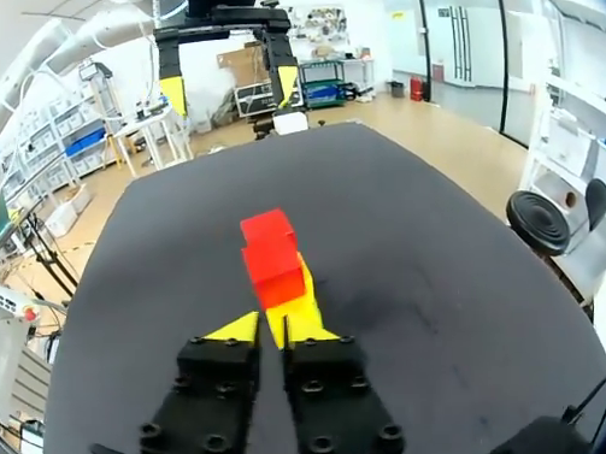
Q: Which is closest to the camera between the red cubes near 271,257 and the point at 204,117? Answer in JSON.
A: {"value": "red cubes near 271,257"}
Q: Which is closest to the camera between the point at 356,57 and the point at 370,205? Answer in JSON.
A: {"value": "point at 370,205"}
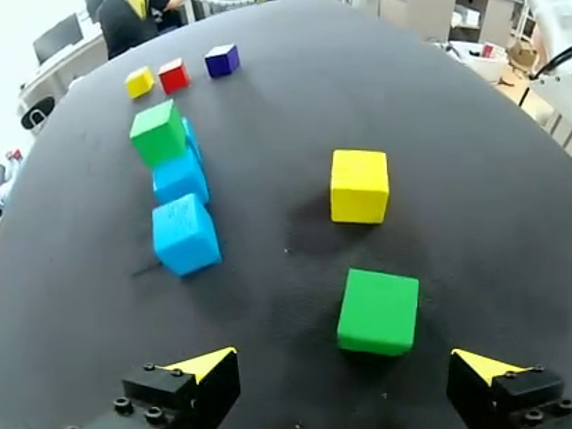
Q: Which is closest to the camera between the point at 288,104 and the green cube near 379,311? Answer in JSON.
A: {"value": "green cube near 379,311"}
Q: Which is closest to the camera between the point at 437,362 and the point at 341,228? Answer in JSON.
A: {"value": "point at 437,362"}
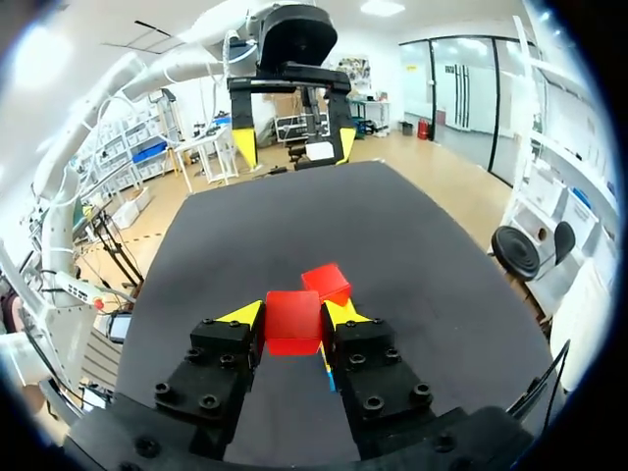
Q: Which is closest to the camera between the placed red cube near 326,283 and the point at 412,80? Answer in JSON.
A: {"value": "placed red cube near 326,283"}
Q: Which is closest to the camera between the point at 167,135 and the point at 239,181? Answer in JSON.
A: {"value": "point at 239,181"}
